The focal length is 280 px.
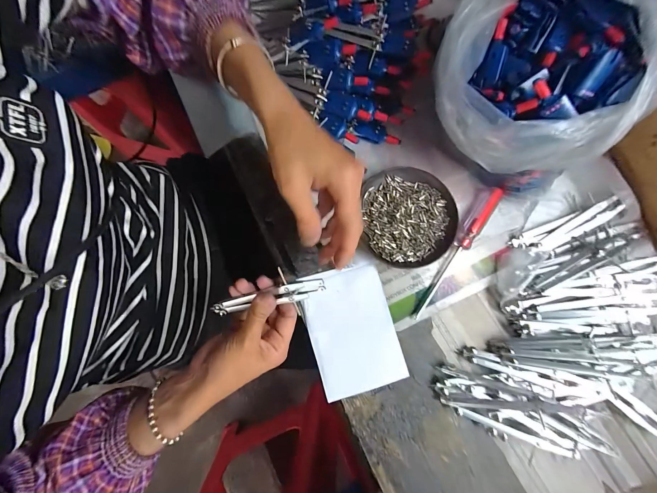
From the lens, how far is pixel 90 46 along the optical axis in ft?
1.585

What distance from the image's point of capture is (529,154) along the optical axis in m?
0.264

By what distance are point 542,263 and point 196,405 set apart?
391 mm

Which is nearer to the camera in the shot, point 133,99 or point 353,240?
point 353,240

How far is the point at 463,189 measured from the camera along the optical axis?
352 mm

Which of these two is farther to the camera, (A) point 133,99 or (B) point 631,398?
(A) point 133,99

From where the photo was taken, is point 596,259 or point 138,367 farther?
point 138,367

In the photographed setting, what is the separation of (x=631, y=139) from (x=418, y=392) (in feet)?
1.203

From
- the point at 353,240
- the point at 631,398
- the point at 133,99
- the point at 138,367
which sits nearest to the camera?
the point at 353,240

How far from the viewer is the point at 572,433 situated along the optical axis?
0.918 ft

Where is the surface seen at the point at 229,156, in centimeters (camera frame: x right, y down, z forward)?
(-12.2, -11.1, 35.2)

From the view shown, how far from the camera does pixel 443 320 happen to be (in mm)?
328

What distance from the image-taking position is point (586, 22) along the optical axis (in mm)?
250

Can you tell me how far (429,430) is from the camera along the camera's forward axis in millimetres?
309

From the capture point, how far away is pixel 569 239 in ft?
1.081

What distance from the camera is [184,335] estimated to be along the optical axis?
0.391 m

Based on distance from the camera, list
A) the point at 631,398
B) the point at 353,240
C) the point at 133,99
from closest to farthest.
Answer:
1. the point at 353,240
2. the point at 631,398
3. the point at 133,99

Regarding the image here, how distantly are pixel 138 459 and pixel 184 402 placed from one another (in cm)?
6.9

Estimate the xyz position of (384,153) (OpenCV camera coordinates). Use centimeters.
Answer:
(7.0, -11.6, 35.7)

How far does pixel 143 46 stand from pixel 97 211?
16.3 cm

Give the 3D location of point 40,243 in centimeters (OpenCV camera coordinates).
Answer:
(-20.3, -0.2, 20.1)

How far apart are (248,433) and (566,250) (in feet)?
2.636

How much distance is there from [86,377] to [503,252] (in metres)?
0.523
